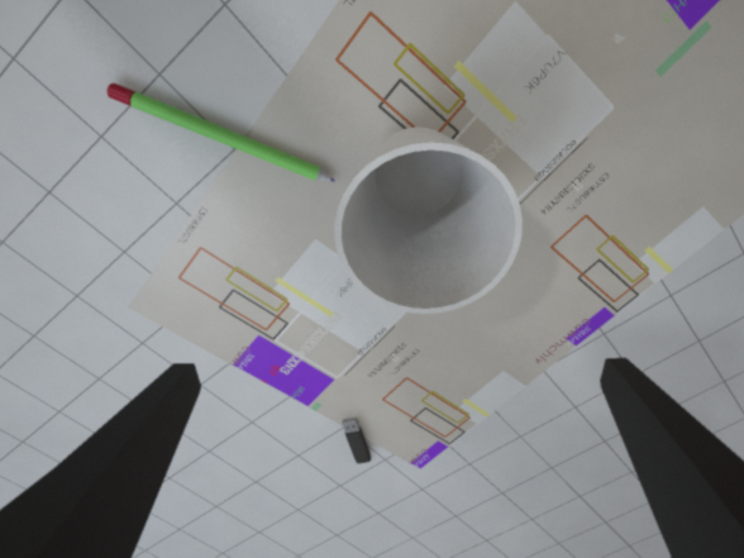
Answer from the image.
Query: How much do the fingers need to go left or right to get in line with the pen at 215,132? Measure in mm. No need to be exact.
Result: Left by 105 millimetres
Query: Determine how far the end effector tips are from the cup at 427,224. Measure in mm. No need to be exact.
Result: 175 millimetres
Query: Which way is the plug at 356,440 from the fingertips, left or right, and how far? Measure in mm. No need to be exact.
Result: Left by 38 millimetres
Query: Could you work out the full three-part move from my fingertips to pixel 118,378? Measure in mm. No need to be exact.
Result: Left by 220 millimetres; down by 172 millimetres; forward by 178 millimetres
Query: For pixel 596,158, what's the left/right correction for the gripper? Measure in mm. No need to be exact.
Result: Right by 120 millimetres
